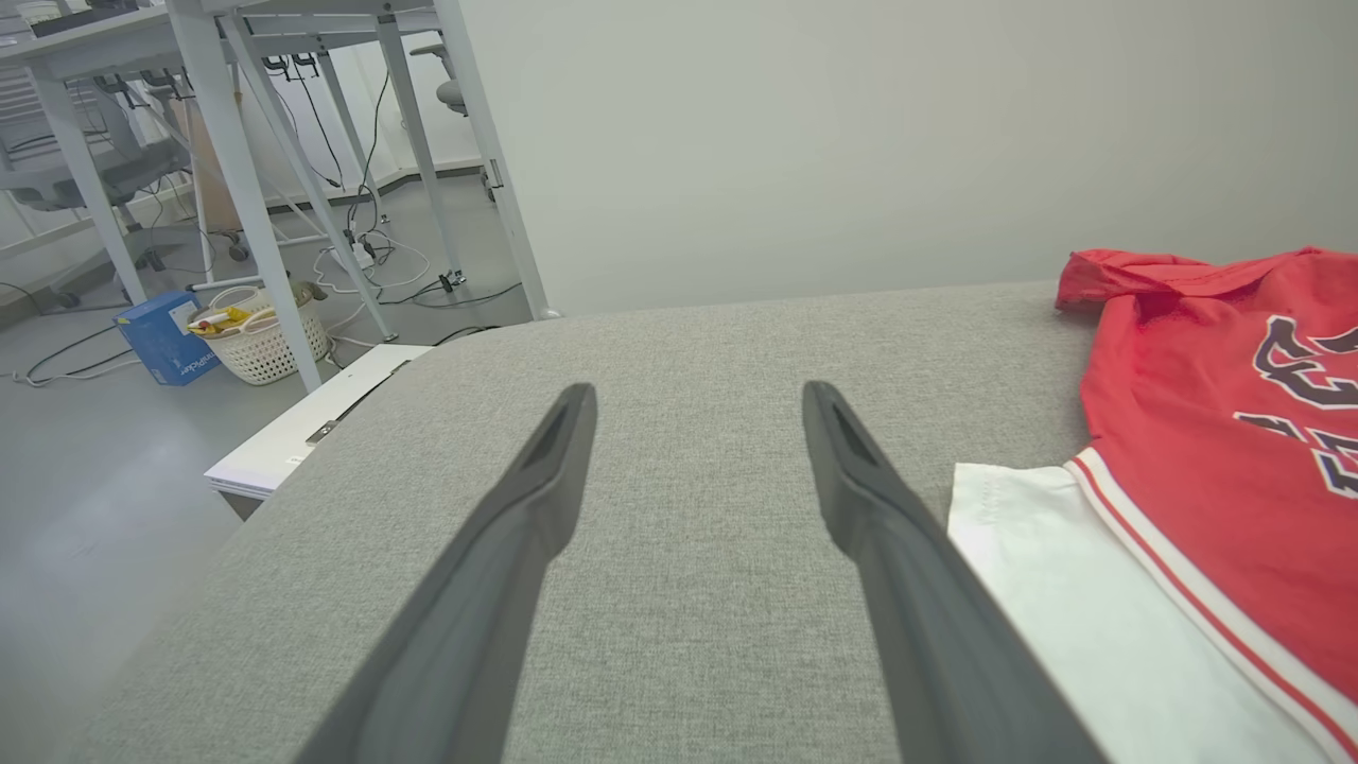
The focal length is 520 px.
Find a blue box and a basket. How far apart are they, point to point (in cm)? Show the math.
Blue box: pixel (176, 357), depth ≈ 122.9 cm
Basket: pixel (251, 351), depth ≈ 114.6 cm
Offset across the image ≈ 27.1 cm
Depth offset = 122.9 − 114.6 = 8.3 cm
Total distance = √(offset across the image² + depth offset²) = √(27.1² + 8.3²) = 28.3 cm
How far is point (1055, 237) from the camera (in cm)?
58.9
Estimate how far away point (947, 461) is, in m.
0.25
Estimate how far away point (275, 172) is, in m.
2.52
